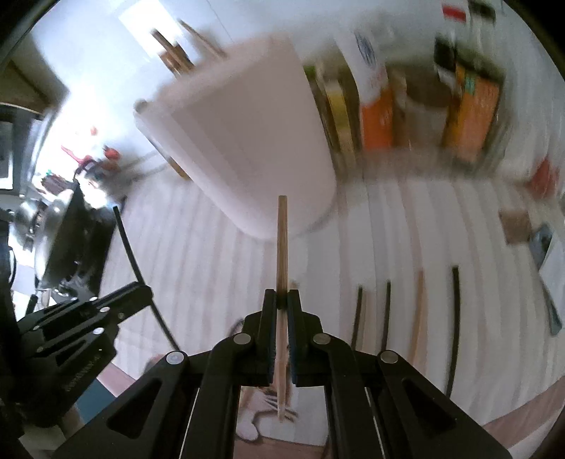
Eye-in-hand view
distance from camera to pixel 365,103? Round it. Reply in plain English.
About 7 inches from the camera.

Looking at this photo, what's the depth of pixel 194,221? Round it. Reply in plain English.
Maybe 12 inches.

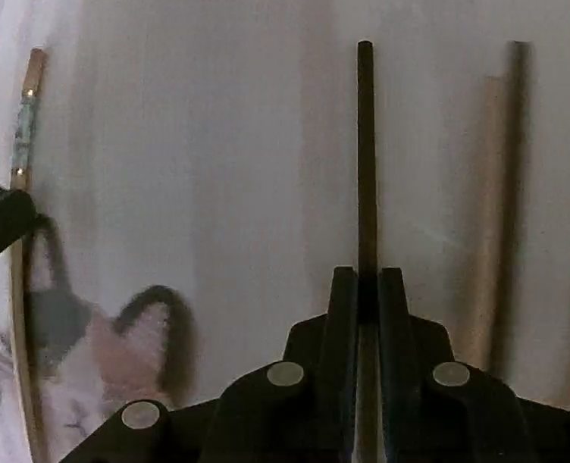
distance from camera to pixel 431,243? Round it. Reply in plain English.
About 5 inches from the camera.

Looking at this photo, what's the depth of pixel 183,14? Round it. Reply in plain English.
Maybe 6 inches.

